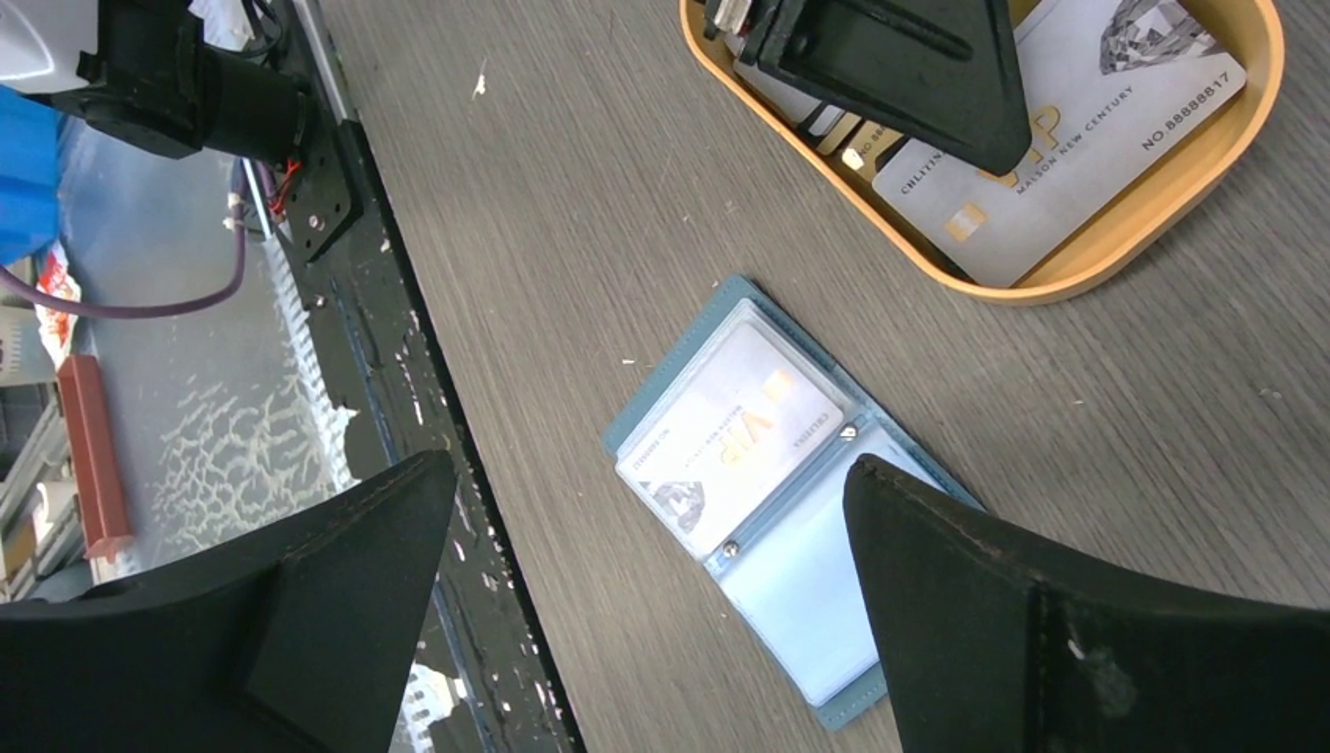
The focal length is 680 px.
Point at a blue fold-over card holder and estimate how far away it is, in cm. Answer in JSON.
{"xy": [741, 432], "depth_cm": 27.2}
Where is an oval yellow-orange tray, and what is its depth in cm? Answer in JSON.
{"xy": [1101, 242], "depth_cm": 21.6}
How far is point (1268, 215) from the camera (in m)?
0.196
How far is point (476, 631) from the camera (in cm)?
38.1
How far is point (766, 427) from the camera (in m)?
0.267
